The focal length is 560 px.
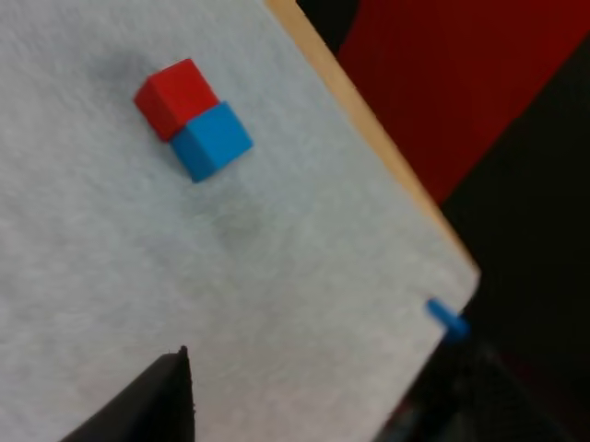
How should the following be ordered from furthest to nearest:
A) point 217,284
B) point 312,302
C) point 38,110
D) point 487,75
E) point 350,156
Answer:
point 487,75 → point 350,156 → point 312,302 → point 217,284 → point 38,110

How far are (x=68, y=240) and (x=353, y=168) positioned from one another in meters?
0.266

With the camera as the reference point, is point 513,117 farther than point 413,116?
No

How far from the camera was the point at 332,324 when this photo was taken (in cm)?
49.4

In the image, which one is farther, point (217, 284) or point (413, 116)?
point (413, 116)

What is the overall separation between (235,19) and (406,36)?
1.402ft

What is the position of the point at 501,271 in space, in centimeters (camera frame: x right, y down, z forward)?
(35.3, 7.3, 99.7)

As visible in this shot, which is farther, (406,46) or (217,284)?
(406,46)

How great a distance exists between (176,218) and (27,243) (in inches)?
4.10

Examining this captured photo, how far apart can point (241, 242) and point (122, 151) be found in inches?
4.54

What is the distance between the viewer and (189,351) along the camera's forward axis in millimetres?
416

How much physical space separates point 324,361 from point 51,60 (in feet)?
1.038

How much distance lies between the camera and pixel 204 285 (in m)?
0.432

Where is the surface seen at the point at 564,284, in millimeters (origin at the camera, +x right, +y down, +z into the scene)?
(430, 91, 925)

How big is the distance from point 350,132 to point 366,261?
0.125m

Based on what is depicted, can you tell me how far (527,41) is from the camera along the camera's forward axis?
734 millimetres

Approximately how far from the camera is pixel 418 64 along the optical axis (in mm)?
862

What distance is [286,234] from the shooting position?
1.580 ft

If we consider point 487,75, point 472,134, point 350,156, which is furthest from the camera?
point 472,134

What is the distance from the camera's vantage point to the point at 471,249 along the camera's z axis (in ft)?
3.331

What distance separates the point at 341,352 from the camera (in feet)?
1.624

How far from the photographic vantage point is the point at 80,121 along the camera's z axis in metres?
0.402

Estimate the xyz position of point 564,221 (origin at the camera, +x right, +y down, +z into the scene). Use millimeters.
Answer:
(397, -13, 856)
